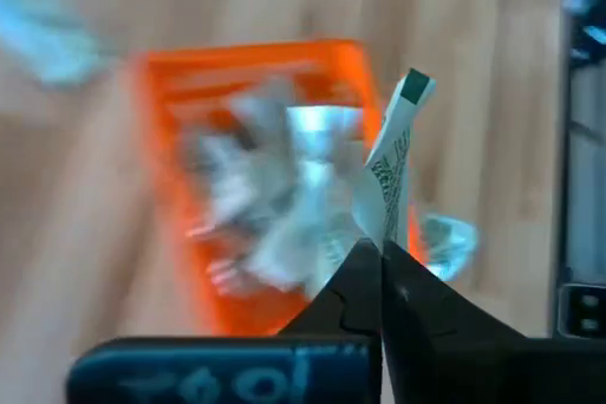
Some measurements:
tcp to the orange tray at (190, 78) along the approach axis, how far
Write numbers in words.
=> three inches
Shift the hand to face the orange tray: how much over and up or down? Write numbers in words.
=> three inches to the left; two inches up
